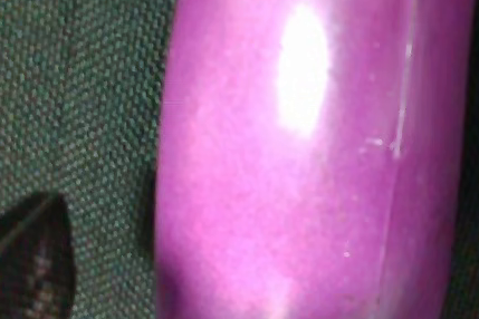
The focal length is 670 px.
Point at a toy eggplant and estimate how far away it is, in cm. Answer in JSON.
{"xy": [319, 52], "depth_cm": 8.5}
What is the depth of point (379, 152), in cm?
8.6
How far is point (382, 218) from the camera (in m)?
0.088
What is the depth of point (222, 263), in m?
0.093
